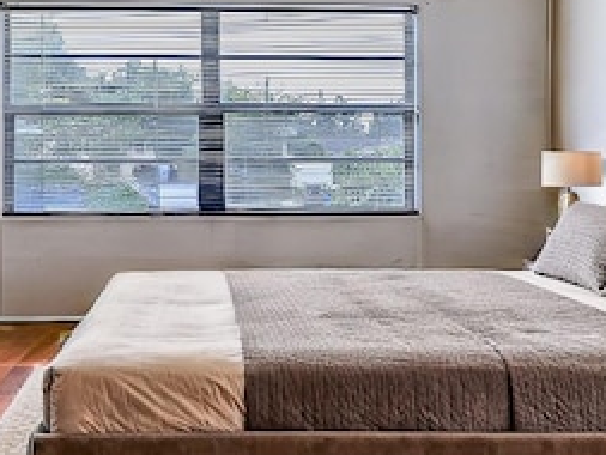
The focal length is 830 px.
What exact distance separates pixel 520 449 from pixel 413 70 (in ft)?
12.7

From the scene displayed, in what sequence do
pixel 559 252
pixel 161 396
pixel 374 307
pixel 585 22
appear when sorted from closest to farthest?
1. pixel 161 396
2. pixel 374 307
3. pixel 559 252
4. pixel 585 22

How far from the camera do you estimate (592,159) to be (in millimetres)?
4844

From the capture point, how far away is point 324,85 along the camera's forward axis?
5710 mm

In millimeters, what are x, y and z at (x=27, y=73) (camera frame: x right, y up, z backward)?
(-1865, 1044, -5392)

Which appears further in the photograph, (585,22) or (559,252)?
(585,22)

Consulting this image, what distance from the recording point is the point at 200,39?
18.2ft

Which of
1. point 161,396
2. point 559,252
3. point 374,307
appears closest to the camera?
point 161,396

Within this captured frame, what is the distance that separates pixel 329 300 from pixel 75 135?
293 centimetres

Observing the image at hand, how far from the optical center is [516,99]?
5.87 m

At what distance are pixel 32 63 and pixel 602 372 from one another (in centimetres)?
426

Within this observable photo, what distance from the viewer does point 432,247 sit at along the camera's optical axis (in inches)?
231

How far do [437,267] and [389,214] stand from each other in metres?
0.49

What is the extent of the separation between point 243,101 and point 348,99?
73cm

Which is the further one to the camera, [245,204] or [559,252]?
[245,204]

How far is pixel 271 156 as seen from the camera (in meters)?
5.68

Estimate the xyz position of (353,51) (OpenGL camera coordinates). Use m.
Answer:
(0.34, 1.22, -5.72)

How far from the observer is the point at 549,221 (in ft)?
19.5

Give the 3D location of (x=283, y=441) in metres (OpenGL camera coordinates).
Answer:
(-0.06, -0.56, -2.25)

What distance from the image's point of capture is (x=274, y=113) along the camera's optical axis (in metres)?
5.66

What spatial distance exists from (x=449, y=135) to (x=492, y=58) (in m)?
0.61

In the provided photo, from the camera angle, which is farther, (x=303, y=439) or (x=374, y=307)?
(x=374, y=307)

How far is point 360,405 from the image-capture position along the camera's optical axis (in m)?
2.30
